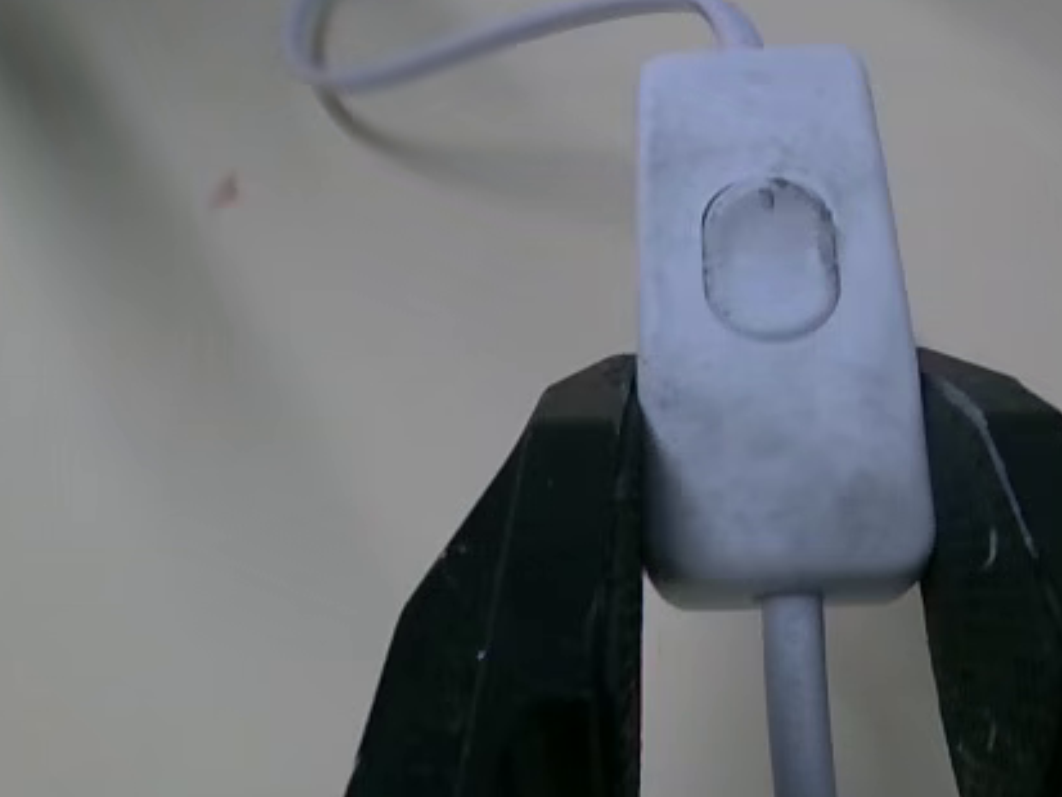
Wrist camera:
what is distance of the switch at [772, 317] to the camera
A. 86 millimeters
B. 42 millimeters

A

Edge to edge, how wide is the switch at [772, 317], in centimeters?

1.2 centimeters

